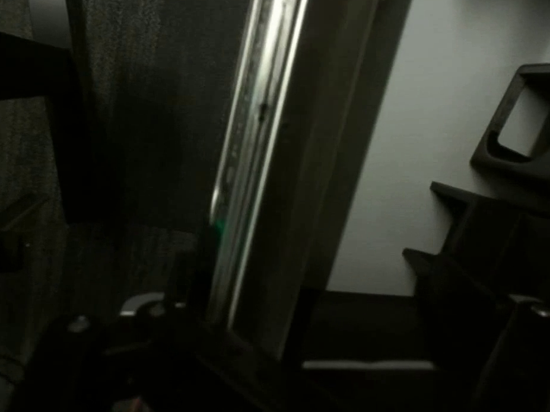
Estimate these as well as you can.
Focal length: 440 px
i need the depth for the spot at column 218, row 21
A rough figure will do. 91 cm
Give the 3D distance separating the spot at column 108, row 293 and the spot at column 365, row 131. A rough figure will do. 98 cm
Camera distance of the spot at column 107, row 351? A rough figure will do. 11 cm
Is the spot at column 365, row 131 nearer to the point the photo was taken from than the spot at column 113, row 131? Yes
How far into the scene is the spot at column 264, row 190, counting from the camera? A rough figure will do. 12 cm
